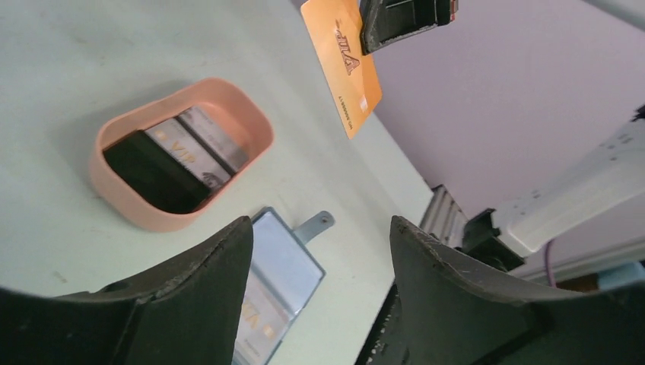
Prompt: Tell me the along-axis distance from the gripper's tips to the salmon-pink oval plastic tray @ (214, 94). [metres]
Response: Approximately 0.238 meters.

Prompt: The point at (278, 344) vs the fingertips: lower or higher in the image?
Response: Lower.

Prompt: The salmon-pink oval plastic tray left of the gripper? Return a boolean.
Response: True

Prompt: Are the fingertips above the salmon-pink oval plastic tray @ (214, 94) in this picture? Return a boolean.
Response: False.

